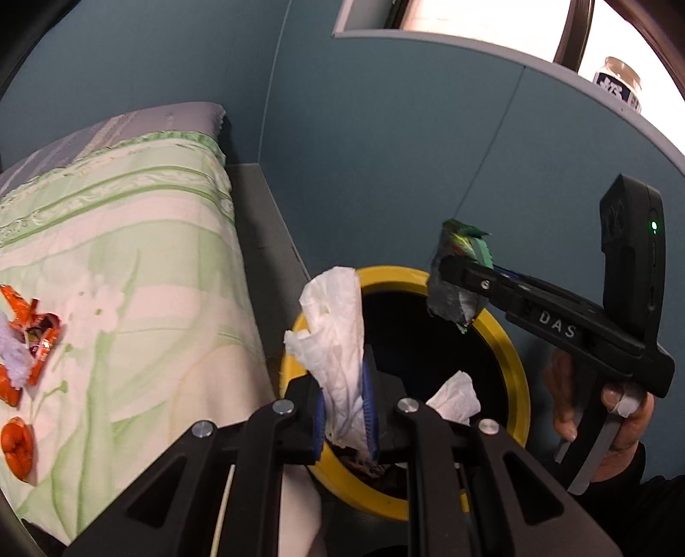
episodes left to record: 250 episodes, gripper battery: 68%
Q: How far from the camera would you say the crumpled tissue at x=338, y=354 is? No need to be exact.
A: 9 centimetres
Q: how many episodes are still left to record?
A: 250 episodes
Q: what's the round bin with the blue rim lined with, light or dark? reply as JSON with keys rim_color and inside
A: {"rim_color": "yellow, not blue", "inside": "dark"}
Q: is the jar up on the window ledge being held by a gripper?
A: No, the jar is just standing on the ledge.
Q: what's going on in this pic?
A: Two black grippers, one of them hand-held, are holding crumpled trash over a yellow-rimmed bin next to a bed with a pale green and white cover.
